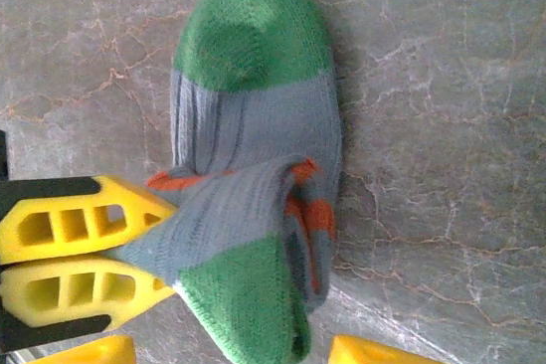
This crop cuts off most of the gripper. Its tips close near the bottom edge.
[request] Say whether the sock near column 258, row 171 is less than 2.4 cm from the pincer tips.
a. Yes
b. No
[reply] b
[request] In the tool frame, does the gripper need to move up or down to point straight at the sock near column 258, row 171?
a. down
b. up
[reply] b
